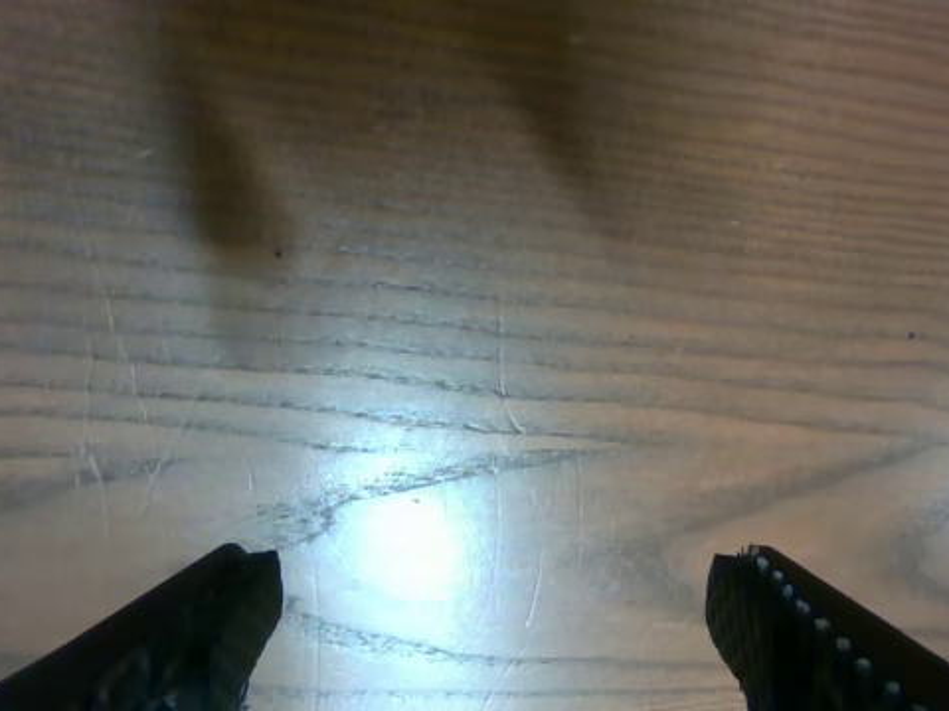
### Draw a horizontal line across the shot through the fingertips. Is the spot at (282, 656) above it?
no

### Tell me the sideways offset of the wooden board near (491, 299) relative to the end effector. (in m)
0.001 metres left

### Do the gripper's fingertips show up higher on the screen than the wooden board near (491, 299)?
no

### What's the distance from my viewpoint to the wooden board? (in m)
0.151 metres

